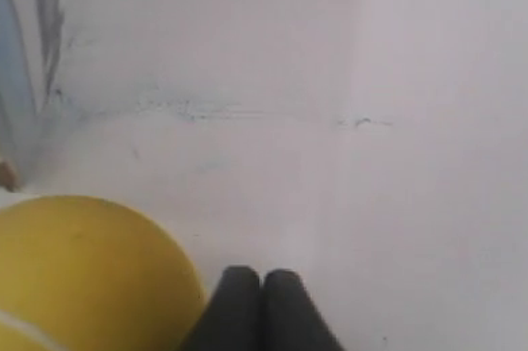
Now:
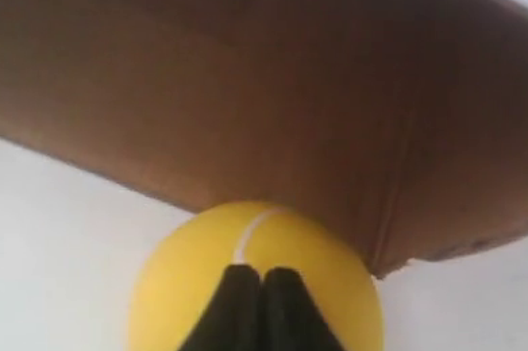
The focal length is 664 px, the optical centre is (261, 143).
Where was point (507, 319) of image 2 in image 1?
[183, 217]
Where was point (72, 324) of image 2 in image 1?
out of view
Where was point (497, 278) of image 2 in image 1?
[172, 175]
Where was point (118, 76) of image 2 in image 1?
out of view
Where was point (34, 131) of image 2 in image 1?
out of view
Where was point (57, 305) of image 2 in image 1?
out of view
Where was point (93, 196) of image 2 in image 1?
out of view
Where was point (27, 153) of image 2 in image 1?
out of view
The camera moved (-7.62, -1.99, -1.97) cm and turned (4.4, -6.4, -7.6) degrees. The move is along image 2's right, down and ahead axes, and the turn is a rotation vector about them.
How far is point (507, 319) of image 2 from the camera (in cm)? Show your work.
In image 1: (183, 217)
Lens distortion: small
Without the rotation = (183, 217) rotated by (-4.4, 6.4, 7.6) degrees = (244, 262)
Parallax in x = 244 - 507 = -263 px
Pixels from centre = 244 - 261 = -17 px
Depth = (focal length * move right - pixels from centre * move ahead) / parallax = (664 * (-7.62) - (-17) * (-1.97)) / (-263) = (-5059.68 - 33.49) / (-263) = -5093.17 / (-263) = 19.4 cm
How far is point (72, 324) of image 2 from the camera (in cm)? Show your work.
In image 1: out of view, so can't triangulate
Depth ≈ 17.2 cm
